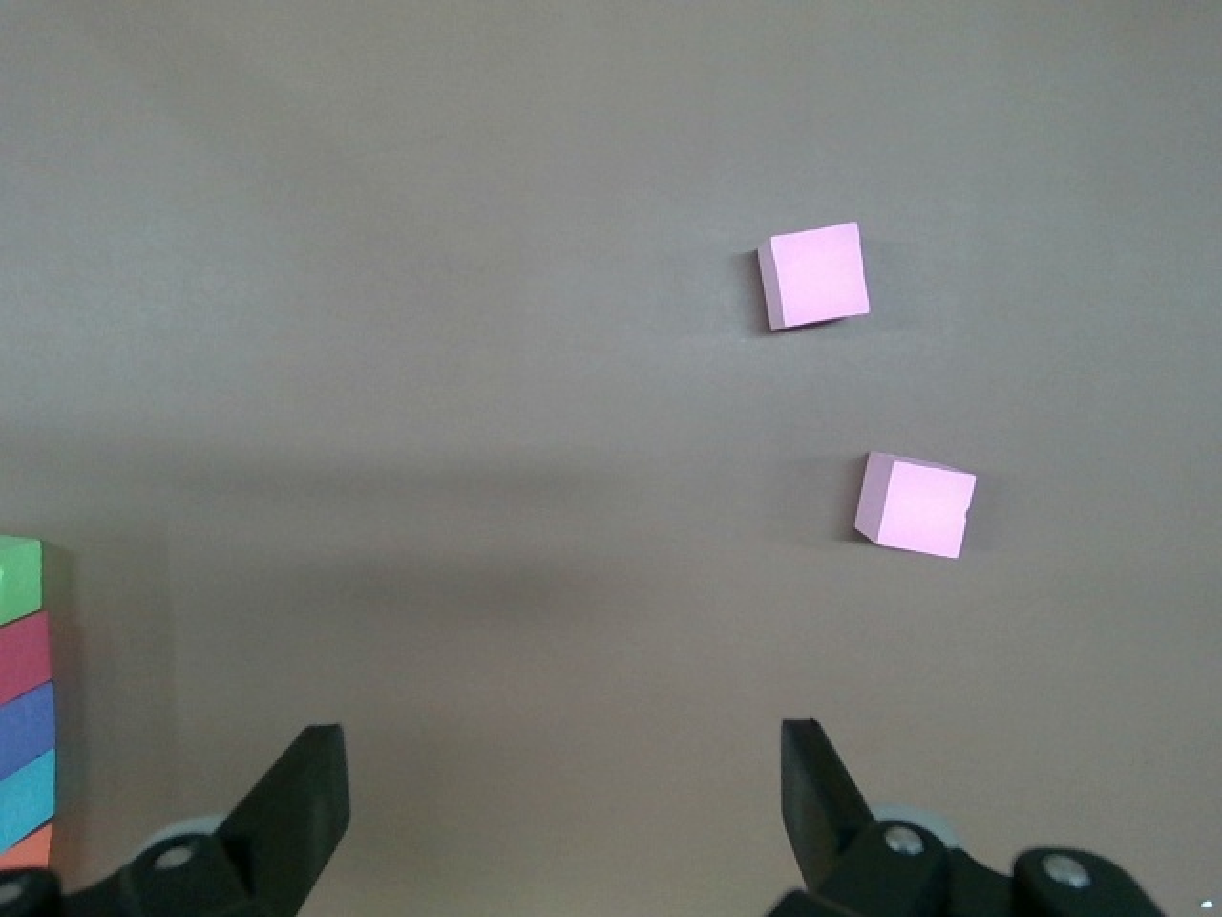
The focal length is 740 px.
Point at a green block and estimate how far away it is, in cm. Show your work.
Location: (20, 553)
Edges: (21, 537), (21, 616)
Size in pixels = 616 - 537 = 79 px
True size ≈ 6.4 cm
Depth = focal length * true size / size in pixels = 740 * 6.4 / 79 = 59.9 cm
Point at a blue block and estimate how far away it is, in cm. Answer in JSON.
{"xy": [35, 707], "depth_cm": 60.9}
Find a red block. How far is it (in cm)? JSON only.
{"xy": [23, 639], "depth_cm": 59.5}
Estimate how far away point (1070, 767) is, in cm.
60.5
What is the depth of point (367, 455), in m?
0.593
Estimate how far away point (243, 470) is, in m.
0.599
